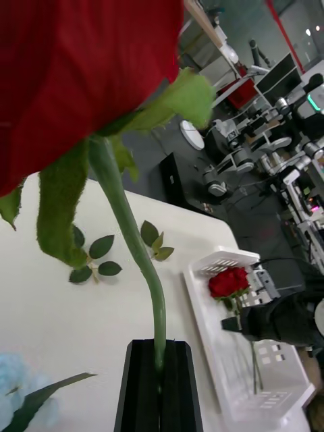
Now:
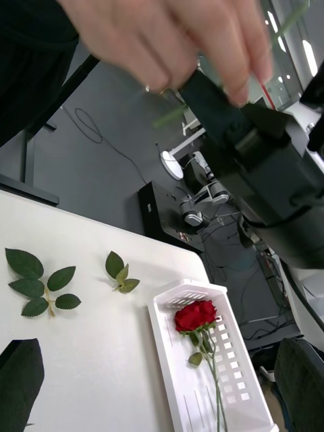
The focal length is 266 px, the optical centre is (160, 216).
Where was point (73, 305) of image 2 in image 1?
[115, 272]
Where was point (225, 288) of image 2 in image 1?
[257, 255]
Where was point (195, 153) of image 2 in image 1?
[215, 121]
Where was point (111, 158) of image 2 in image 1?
[131, 130]
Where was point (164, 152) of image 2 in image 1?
[184, 122]
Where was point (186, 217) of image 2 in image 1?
[210, 188]
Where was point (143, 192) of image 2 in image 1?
[164, 163]
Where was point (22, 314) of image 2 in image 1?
[69, 280]
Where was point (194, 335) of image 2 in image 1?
[228, 300]
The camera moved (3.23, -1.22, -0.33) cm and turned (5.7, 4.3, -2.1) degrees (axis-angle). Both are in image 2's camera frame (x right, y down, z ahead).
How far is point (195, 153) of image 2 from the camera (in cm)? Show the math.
Same point in image 1: (215, 121)
Lens distortion: small
Corrected for the turn = (215, 121) rotated by (-5.7, -4.3, 2.1) degrees = (196, 153)
Shift in x = 196 - 195 = 1 px, too small to triangulate
Depth by eye: about 433.6 cm
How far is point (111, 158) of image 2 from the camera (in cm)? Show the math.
Same point in image 1: (131, 130)
Lens distortion: small
Corrected for the turn = (131, 130) rotated by (-5.7, -4.3, 2.1) degrees = (114, 156)
Shift in x = 114 - 111 = 3 px, too small to triangulate
Depth by eye: about 255.8 cm
